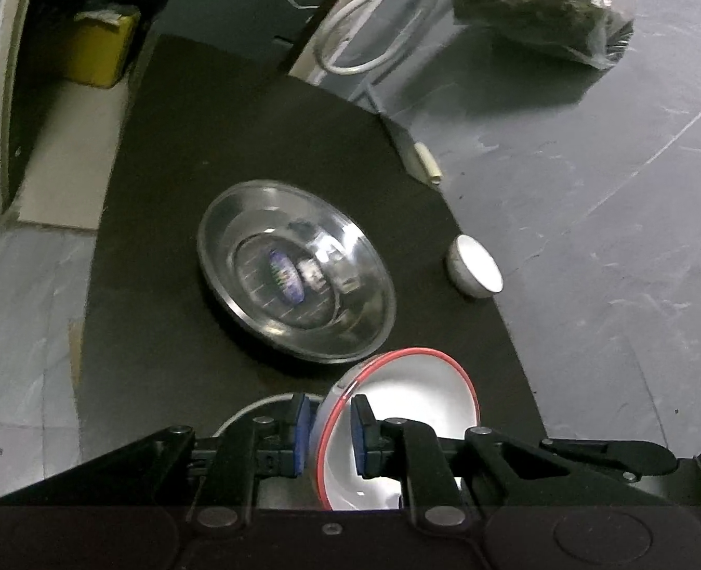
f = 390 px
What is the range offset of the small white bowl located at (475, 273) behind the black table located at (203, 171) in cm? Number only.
13.3
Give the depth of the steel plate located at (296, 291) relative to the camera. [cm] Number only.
29.5
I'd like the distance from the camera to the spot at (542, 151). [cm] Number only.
48.8
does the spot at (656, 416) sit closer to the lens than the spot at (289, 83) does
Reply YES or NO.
YES
